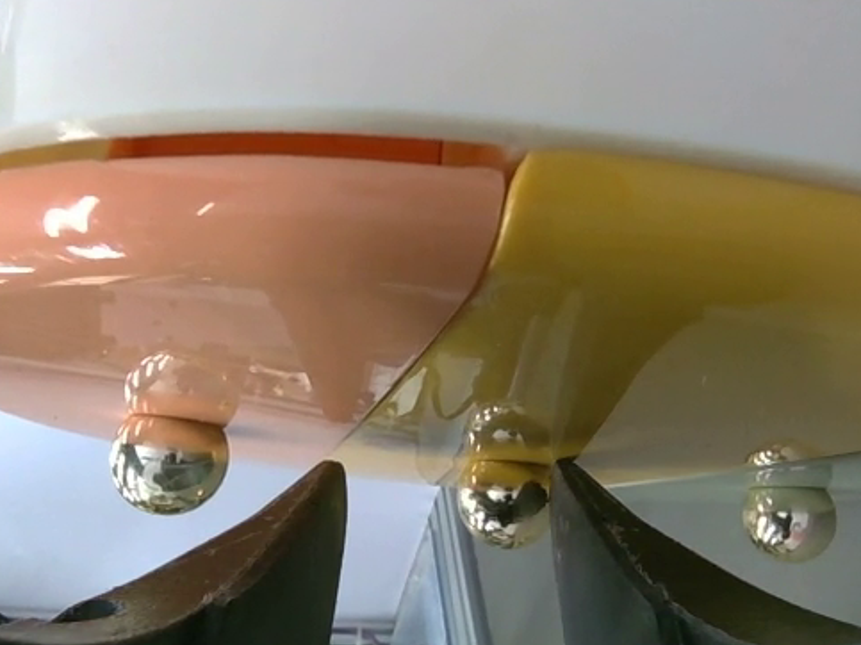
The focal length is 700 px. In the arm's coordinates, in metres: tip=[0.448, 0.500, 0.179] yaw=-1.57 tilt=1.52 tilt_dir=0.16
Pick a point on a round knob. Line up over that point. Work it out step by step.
Round knob: pixel (170, 462)
Where the gripper would land: (447, 473)
Offset right in the image ≈ -0.005 m
Offset up in the image ≈ -0.003 m
Image right, in the arm's axes = (cos(yaw), sin(yaw)) = (cos(-1.57), sin(-1.57)) = (0.001, -1.000)
Image up, in the arm's axes = (-sin(yaw), cos(yaw)) = (1.000, 0.001)
Move = offset right × image right + offset up × image up = -0.005 × (0.001, -1.000) + (-0.003) × (1.000, 0.001) = (-0.003, 0.005) m
Goal = tip + move = (0.448, 0.500) + (-0.003, 0.005) = (0.445, 0.505) m
Length of the move = √((-0.003)² + 0.005²) = 0.006 m
Lined up before the move (within 0.02 m)? 0.006 < 0.02, so yes
